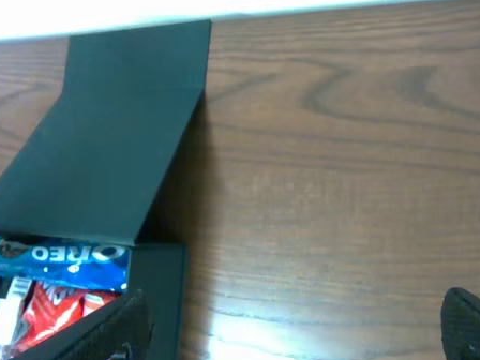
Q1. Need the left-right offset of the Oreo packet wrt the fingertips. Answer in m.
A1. left 0.207

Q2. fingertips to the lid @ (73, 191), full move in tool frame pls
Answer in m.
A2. left 0.209, then down 0.068, then forward 0.226

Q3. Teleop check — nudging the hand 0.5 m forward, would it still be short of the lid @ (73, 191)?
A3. No

